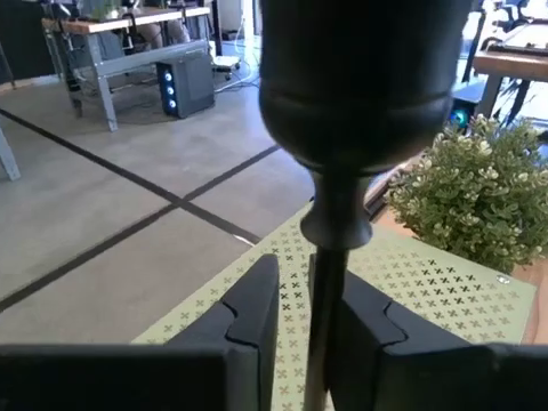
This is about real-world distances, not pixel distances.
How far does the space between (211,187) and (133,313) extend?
1023 millimetres

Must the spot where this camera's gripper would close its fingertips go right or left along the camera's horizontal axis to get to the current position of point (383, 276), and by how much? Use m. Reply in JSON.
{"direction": "right", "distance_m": 0.089}

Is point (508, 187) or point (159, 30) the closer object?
point (508, 187)

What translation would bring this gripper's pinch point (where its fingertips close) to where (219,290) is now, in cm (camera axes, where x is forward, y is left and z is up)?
(20.5, 5.3, -5.2)

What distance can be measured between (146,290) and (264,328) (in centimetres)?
167.0

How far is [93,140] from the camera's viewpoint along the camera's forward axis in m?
2.949

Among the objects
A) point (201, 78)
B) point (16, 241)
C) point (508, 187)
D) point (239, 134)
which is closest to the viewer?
point (508, 187)

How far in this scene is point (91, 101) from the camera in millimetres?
3744

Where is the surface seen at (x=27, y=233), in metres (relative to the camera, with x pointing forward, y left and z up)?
(1.929, 1.323, -0.150)

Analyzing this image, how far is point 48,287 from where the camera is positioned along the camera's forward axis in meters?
1.612

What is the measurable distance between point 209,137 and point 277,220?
1.297 m

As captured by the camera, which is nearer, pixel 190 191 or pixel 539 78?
pixel 539 78

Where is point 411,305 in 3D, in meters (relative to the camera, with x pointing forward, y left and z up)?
(0.299, -0.110, -0.080)

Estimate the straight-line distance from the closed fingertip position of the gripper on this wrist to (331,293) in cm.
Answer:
3.1

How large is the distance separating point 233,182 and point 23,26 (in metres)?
3.244

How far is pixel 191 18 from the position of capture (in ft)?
11.750

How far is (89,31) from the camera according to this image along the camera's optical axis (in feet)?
9.100

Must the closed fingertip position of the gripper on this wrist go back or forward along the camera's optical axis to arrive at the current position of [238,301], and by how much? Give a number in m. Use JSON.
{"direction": "back", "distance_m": 0.035}

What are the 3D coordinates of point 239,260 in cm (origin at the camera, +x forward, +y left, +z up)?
(34.6, 3.3, -5.2)

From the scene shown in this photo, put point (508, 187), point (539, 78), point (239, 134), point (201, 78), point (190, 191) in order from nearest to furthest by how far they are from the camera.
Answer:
point (508, 187), point (539, 78), point (190, 191), point (239, 134), point (201, 78)

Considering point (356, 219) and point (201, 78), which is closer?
point (356, 219)

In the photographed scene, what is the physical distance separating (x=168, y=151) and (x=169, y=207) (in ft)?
2.586

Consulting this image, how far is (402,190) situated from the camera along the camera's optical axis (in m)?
0.436

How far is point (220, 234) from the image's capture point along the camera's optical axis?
1930 millimetres

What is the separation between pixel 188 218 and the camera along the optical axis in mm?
2050

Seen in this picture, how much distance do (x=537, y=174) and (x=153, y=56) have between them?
3356 mm

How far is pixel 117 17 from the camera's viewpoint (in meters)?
2.962
